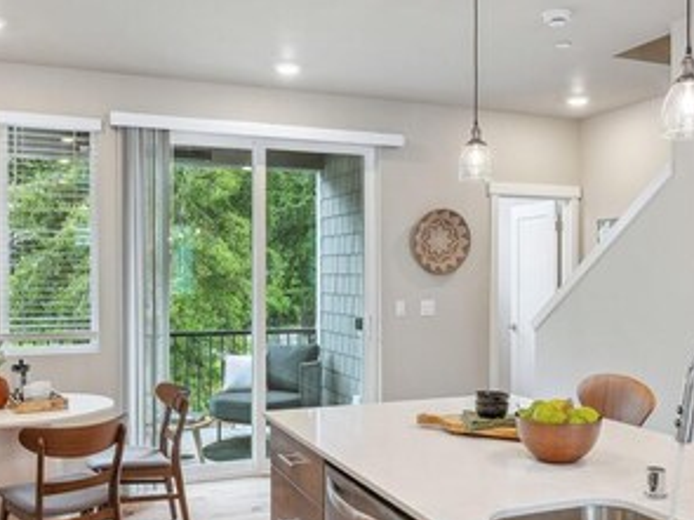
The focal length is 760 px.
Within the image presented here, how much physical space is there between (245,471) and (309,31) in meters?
2.97

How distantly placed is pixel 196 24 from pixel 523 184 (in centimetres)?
310

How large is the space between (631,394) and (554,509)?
1.26 metres

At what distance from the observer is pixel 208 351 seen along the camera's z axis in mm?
5238

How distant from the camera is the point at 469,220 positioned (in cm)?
584

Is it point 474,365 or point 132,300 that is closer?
point 132,300

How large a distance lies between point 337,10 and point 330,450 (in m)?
2.30

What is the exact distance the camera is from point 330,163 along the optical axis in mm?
5565

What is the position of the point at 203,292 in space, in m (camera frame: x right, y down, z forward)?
(-0.97, 0.22, 5.18)

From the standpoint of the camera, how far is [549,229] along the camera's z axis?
6354 mm

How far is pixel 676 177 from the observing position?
3.72 meters

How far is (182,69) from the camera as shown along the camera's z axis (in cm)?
480

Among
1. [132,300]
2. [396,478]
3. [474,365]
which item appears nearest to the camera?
[396,478]

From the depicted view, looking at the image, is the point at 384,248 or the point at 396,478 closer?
the point at 396,478

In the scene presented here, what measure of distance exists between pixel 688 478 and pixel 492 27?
270 centimetres

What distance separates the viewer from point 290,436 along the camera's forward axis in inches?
101

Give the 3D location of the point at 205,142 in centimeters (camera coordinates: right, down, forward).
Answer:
(-94, -79, 514)

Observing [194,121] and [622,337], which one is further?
[194,121]

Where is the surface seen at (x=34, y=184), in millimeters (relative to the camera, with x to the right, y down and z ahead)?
(-1893, -455, 4671)

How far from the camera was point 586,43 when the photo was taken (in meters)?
4.23

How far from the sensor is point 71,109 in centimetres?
478

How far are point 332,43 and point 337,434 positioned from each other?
2.50 meters

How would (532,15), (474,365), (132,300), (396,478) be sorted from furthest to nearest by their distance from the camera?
(474,365) > (132,300) > (532,15) > (396,478)
